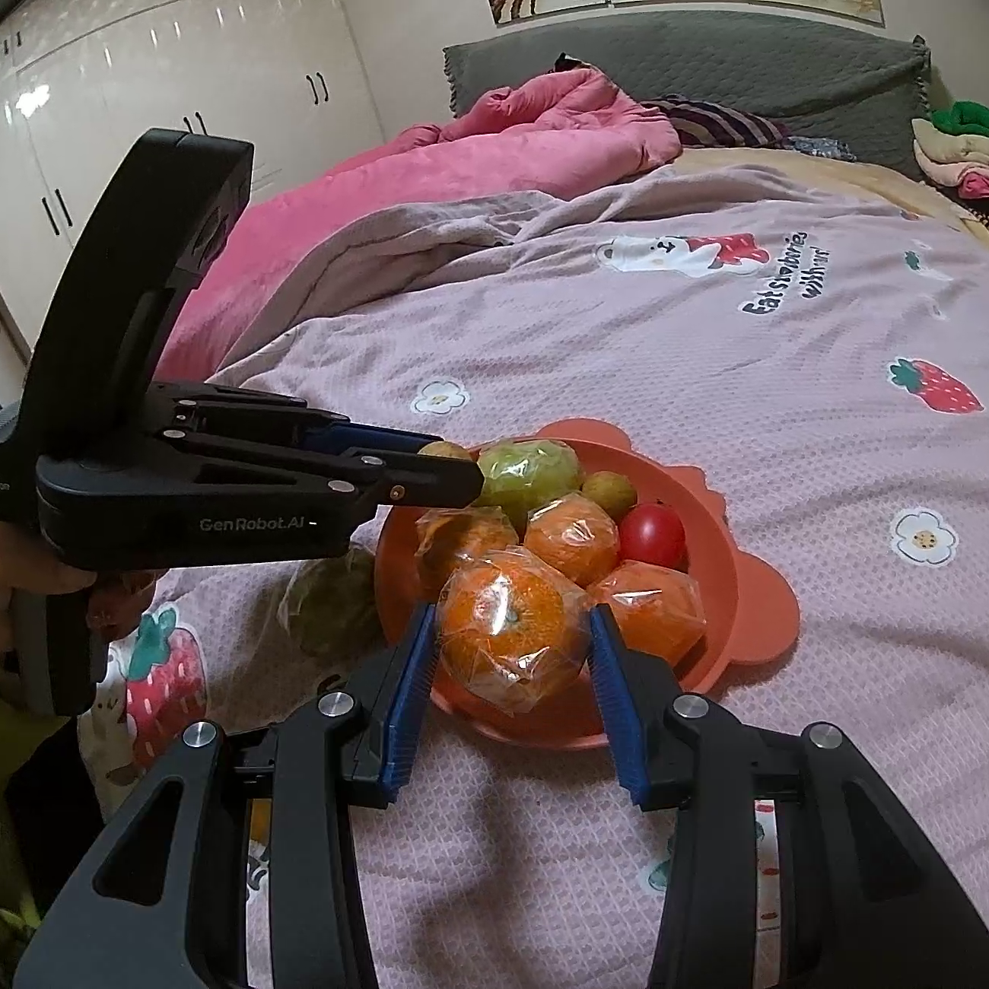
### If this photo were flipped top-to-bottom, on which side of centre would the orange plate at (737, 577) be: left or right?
Right

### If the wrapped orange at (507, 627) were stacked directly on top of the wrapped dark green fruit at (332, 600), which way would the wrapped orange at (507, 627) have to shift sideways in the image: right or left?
Left

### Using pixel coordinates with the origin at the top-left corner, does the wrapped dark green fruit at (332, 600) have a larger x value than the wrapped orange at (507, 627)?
No

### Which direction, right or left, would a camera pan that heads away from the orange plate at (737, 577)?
Left

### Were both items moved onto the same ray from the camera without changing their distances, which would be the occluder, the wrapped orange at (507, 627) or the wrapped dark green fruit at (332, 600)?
The wrapped orange

